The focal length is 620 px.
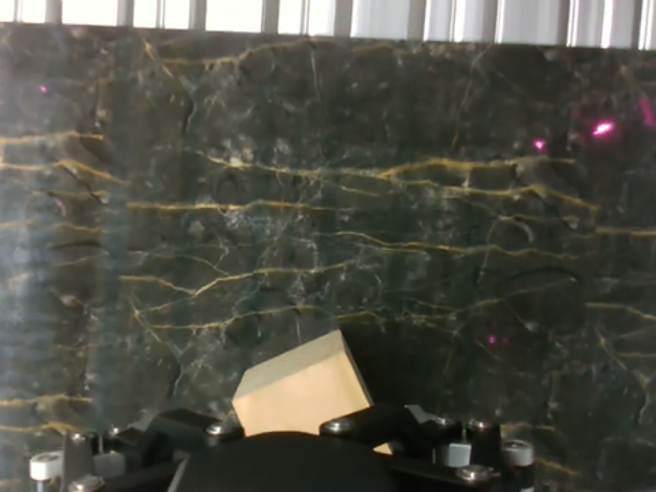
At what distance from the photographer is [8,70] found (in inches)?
12.94

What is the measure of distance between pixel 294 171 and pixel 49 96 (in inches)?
5.50

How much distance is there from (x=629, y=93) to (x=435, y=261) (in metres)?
0.14

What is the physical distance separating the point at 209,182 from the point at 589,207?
20.5 cm

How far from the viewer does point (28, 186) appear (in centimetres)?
33.2

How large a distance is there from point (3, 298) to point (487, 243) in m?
0.27

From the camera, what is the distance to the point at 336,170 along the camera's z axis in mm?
336

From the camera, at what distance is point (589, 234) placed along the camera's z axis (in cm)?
34.2

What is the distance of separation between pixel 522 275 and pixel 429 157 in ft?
0.27

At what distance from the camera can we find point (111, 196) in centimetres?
33.3

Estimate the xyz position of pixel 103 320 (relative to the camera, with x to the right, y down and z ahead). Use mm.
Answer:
(-125, 41, 337)

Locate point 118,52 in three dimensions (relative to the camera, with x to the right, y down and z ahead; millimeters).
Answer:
(-114, -105, 330)

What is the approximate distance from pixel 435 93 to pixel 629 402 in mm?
198

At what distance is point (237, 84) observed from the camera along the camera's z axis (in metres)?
0.33

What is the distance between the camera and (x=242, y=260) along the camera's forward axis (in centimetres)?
33.7

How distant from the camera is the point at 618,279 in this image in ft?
1.13

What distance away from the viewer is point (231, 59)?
332 mm

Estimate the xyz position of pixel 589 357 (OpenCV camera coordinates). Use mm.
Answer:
(141, 60, 346)
